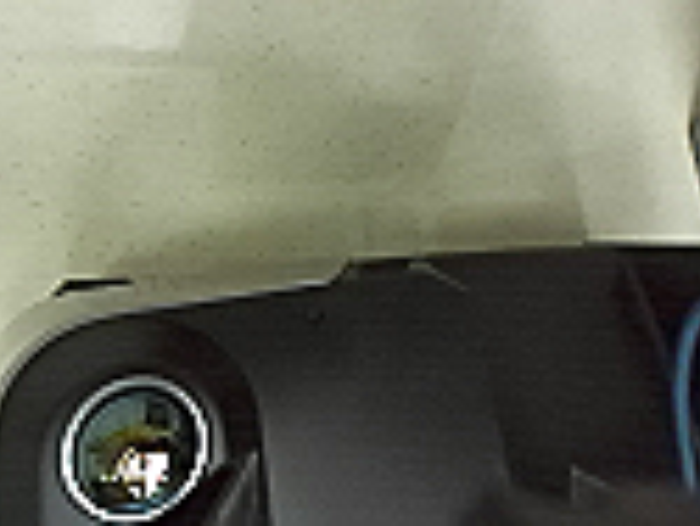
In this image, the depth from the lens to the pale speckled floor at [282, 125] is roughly 539 mm.
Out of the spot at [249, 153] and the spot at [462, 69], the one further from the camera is the spot at [462, 69].
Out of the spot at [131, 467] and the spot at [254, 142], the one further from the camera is the spot at [254, 142].
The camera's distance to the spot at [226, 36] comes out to 526 mm.
